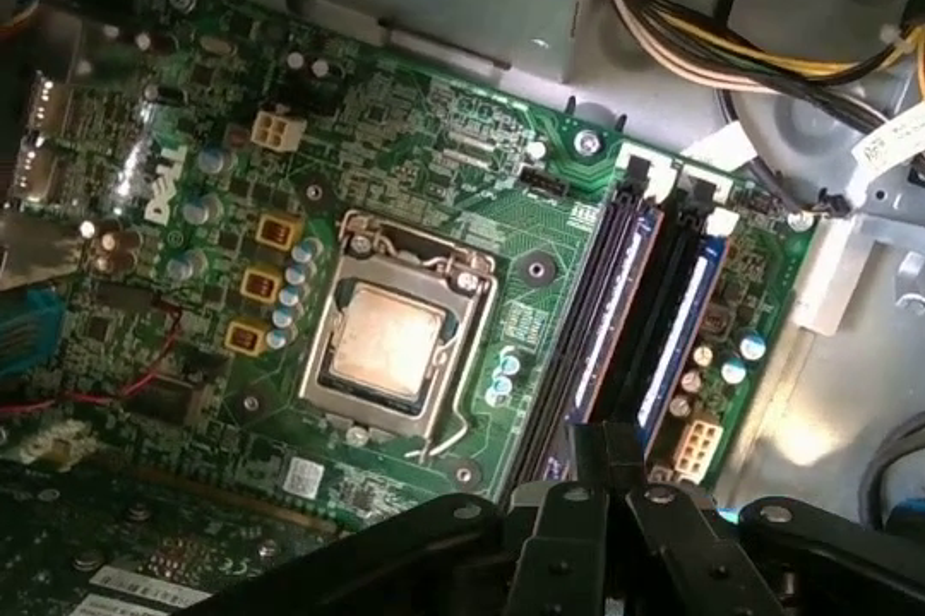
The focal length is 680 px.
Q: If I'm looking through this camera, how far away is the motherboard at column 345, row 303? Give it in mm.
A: Roughly 217 millimetres
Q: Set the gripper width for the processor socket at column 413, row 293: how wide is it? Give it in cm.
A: Roughly 5.0 centimetres
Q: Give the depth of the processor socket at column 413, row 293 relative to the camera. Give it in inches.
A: Roughly 8.4 inches
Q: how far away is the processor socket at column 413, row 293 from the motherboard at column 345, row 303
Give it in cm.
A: Roughly 2.3 centimetres
